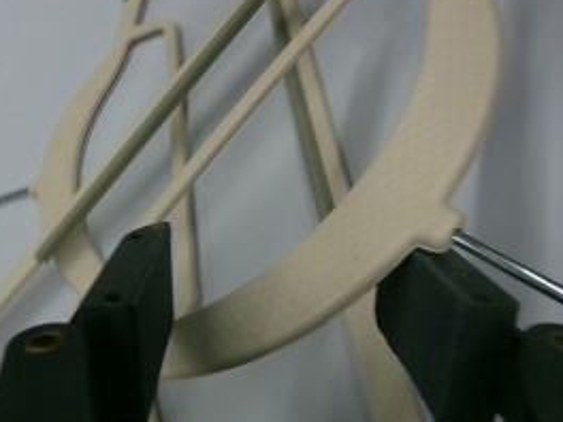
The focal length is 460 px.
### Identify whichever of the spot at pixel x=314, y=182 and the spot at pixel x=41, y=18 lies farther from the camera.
spot at pixel x=41, y=18

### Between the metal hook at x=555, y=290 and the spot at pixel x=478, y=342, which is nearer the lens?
spot at pixel x=478, y=342

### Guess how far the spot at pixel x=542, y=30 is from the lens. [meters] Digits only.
0.17

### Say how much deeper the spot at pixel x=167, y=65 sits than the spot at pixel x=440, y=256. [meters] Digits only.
0.13

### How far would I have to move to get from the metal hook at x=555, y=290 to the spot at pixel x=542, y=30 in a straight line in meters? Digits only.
0.10

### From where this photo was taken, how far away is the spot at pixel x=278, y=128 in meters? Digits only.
0.18

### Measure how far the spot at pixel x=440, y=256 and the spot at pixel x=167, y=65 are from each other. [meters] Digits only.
0.17

